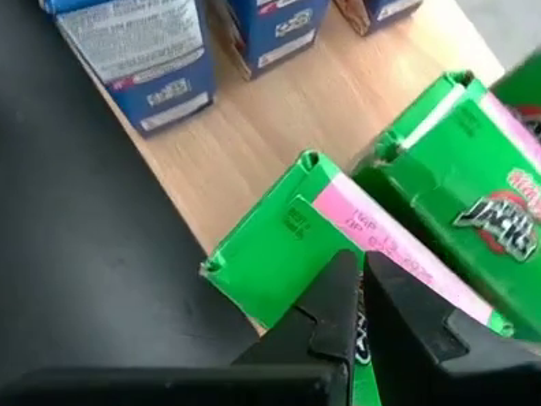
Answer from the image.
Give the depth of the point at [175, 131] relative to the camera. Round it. 0.23 m
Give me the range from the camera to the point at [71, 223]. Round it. 0.27 m
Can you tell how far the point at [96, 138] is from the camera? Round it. 0.28 m
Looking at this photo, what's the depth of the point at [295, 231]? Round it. 0.11 m
